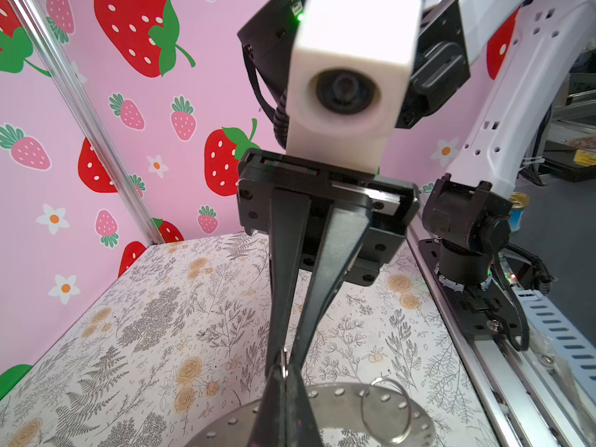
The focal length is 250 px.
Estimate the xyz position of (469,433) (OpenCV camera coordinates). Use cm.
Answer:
(16.9, 19.4, 24.6)

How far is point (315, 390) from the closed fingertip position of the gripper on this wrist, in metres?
0.017

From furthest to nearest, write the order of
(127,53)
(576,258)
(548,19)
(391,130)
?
(127,53) > (576,258) > (548,19) > (391,130)

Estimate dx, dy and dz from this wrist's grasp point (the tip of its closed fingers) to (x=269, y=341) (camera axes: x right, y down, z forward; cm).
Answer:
(-0.7, -0.8, 1.2)

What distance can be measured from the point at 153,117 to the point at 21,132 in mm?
258

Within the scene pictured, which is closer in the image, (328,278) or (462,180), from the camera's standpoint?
(328,278)

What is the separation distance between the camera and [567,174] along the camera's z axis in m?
0.555

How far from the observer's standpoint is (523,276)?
1.264 feet

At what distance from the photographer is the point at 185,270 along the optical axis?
1.938 feet

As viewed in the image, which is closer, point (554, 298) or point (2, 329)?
point (554, 298)

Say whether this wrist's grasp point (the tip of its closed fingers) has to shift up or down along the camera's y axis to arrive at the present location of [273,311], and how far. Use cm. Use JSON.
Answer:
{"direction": "up", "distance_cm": 1.9}

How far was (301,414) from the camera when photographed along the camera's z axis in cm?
6.7

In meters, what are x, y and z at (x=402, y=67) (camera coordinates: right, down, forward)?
(0.028, -0.039, 0.070)

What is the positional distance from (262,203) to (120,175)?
745 millimetres

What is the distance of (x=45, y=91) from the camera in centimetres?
56.0

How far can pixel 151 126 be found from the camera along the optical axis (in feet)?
2.111

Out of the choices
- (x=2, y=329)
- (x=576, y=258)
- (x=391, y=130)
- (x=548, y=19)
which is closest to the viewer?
(x=391, y=130)

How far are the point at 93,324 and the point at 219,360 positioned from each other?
33.6cm

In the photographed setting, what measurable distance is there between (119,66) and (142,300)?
514 millimetres

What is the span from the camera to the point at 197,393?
32.8 centimetres

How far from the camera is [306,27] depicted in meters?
0.070

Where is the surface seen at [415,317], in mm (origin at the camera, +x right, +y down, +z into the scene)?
(169, 128, 365)

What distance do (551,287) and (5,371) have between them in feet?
2.963

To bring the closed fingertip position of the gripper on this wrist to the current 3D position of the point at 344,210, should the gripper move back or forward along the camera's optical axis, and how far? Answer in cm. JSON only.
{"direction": "forward", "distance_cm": 3.4}

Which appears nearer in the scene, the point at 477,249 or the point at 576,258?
the point at 477,249

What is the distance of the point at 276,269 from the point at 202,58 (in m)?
0.613

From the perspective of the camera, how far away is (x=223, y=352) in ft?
1.232
